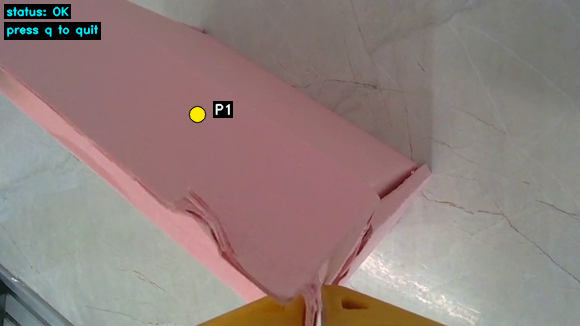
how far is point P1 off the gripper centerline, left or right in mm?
left 32
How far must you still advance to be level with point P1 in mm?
31
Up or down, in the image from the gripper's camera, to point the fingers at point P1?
up
